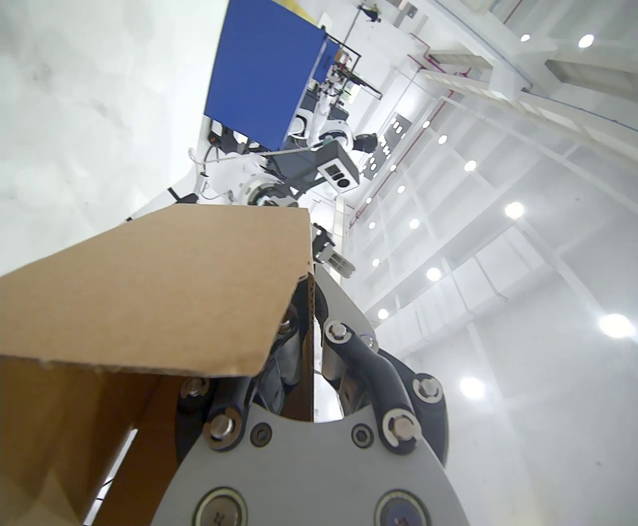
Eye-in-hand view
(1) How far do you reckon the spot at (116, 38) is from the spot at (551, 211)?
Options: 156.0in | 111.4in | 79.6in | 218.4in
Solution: 218.4in
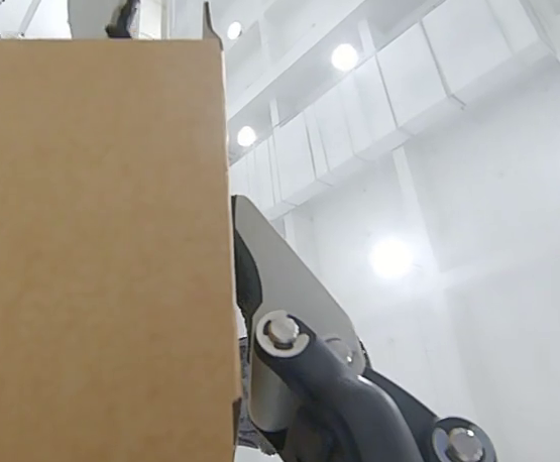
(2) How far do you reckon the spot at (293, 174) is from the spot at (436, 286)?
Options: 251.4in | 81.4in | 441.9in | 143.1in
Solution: 81.4in
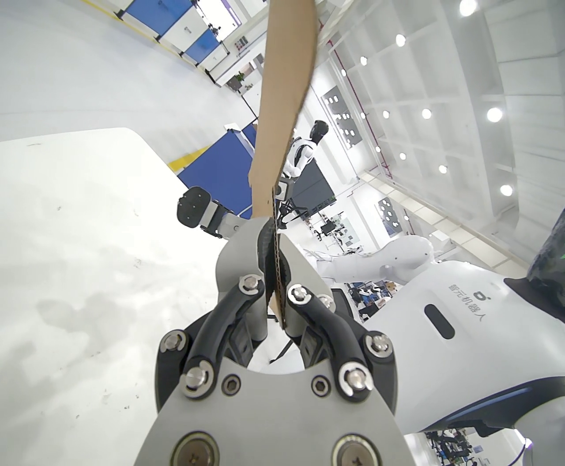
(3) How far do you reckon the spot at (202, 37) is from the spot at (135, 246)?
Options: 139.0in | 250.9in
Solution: 250.9in
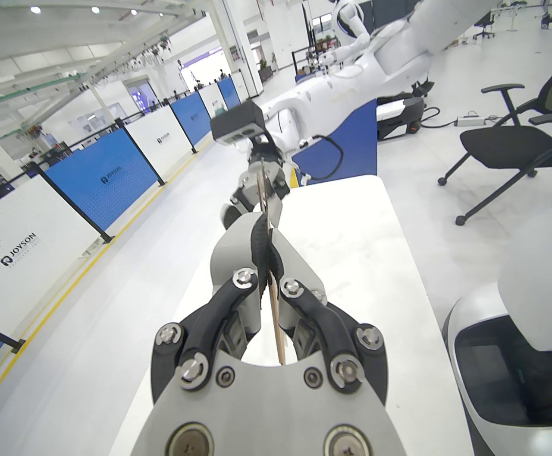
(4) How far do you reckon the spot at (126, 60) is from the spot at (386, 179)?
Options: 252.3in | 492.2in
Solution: 252.3in
